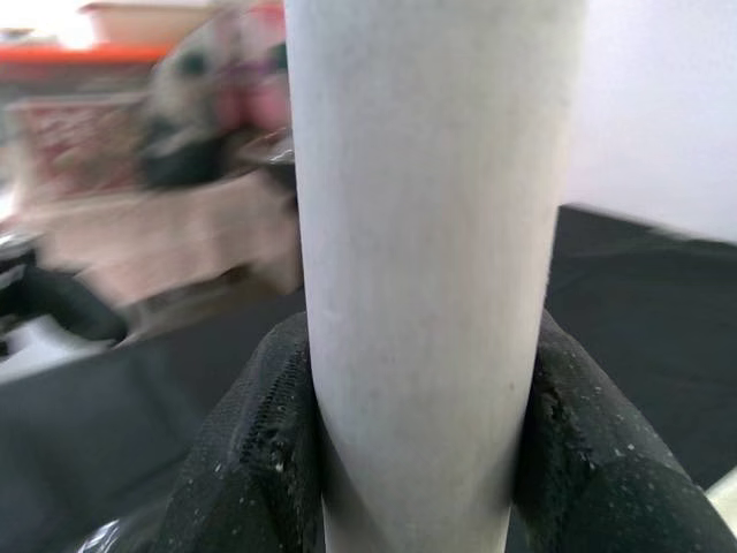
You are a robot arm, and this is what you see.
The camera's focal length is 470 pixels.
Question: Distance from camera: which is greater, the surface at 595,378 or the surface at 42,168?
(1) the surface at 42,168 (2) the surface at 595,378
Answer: 1

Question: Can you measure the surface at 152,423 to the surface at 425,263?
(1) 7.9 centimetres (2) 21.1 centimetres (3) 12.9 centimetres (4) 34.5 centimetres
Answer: 4

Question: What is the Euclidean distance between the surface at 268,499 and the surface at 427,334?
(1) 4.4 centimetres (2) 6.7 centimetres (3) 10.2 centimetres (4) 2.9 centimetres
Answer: 4

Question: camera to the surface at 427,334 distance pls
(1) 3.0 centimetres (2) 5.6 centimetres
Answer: 2

